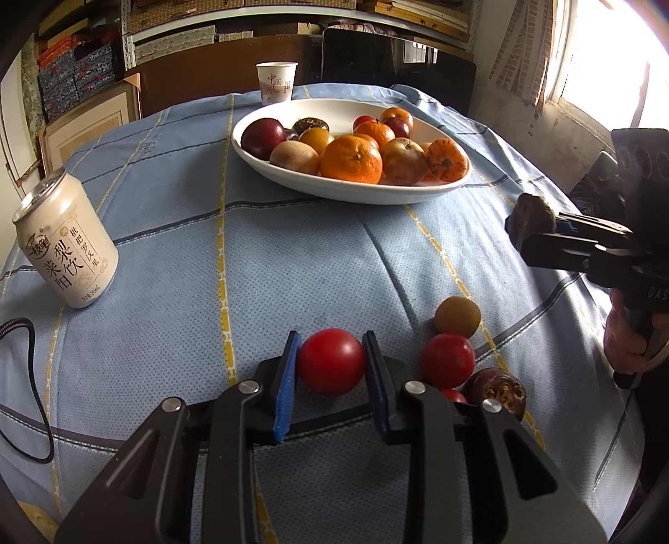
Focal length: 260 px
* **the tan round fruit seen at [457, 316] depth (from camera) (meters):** 0.129
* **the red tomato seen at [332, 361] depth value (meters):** 0.099
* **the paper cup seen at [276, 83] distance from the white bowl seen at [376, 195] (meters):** 0.343
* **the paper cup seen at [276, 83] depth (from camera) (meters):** 0.340
